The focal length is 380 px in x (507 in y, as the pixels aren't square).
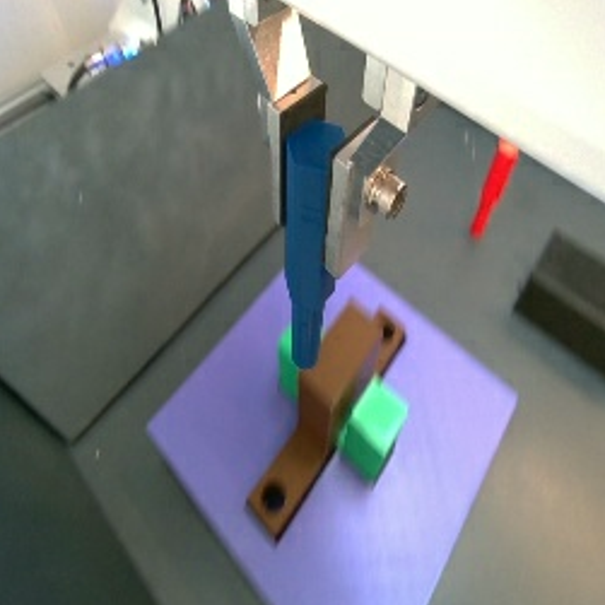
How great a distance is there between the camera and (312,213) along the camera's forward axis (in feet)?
0.436

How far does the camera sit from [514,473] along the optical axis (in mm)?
355

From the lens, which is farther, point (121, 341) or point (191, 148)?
point (191, 148)

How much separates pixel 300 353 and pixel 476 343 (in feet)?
0.962

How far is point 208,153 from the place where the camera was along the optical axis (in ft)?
1.434

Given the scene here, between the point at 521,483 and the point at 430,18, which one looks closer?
the point at 430,18

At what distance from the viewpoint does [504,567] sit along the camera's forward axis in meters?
0.320

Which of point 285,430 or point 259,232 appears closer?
point 285,430

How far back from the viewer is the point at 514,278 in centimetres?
46.2

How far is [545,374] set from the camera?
1.321ft

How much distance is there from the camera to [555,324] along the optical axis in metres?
0.410

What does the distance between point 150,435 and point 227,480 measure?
7.5 centimetres

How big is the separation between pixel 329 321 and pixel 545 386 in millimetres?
236

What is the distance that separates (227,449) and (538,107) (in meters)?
0.291

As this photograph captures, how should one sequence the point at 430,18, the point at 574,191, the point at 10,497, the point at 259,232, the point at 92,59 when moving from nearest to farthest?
1. the point at 430,18
2. the point at 10,497
3. the point at 259,232
4. the point at 574,191
5. the point at 92,59

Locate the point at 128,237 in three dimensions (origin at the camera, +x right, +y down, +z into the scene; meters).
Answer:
(-0.181, -0.051, 0.388)

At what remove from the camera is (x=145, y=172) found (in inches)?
15.63

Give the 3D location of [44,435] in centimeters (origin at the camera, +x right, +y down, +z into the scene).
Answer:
(-24.2, 9.3, 34.5)

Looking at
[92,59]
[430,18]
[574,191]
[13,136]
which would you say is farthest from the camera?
[92,59]

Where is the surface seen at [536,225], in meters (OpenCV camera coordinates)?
(0.309, -0.077, 0.502)

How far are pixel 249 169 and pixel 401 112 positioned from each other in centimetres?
38.9

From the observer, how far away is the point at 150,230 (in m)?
0.401

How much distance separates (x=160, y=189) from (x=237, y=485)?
251 millimetres
